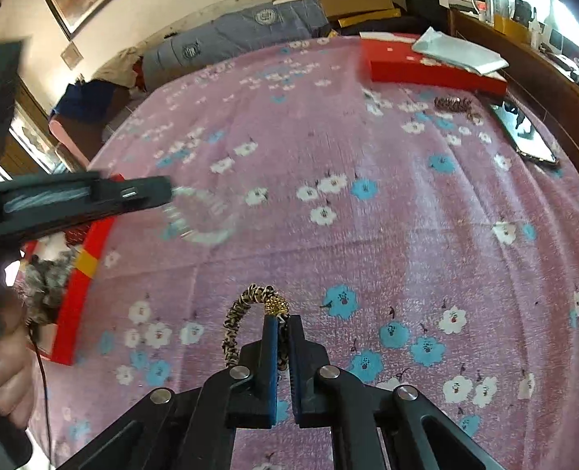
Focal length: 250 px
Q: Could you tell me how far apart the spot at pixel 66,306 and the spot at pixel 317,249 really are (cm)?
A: Around 26.7 cm.
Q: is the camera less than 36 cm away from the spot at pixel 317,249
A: Yes.
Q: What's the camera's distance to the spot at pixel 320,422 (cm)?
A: Around 6.1 cm.
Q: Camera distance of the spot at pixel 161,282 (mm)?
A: Around 202 mm.
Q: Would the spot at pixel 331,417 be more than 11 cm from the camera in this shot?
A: No.
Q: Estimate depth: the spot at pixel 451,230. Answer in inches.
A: Around 6.5 in.
